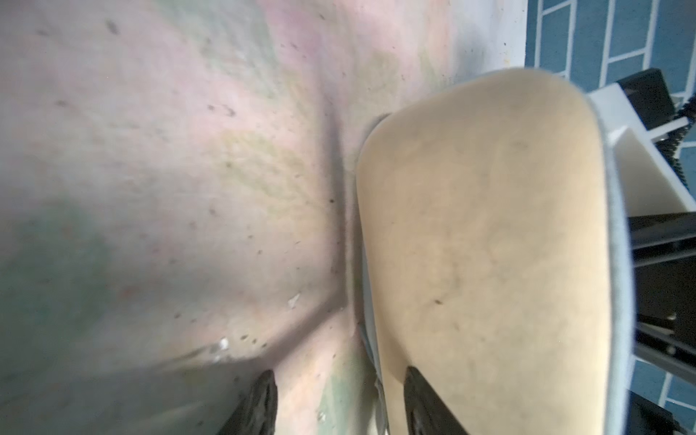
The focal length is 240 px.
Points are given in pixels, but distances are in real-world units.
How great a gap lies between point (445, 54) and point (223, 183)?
7.45 inches

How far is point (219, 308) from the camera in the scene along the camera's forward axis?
8.0 centimetres

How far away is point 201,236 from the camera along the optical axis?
75 mm

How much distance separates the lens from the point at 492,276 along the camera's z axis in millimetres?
78

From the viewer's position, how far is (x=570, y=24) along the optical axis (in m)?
0.38

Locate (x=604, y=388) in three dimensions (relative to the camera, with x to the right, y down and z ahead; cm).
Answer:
(7.7, 4.2, 7.1)

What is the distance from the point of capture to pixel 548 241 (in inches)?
2.79

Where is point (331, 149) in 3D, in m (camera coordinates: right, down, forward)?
(-0.004, -0.035, 0.108)

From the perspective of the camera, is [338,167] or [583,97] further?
[338,167]

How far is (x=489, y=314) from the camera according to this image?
80mm

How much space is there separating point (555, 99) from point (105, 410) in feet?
0.47

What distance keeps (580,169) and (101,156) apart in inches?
4.88

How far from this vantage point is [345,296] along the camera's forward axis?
12.1 cm

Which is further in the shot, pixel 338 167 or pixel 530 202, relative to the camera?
pixel 338 167

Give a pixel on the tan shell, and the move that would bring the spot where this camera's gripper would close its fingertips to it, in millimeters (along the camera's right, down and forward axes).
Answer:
[482, 245], offset (46, -47, -17)

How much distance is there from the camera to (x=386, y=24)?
0.420 ft

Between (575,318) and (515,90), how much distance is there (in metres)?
0.07
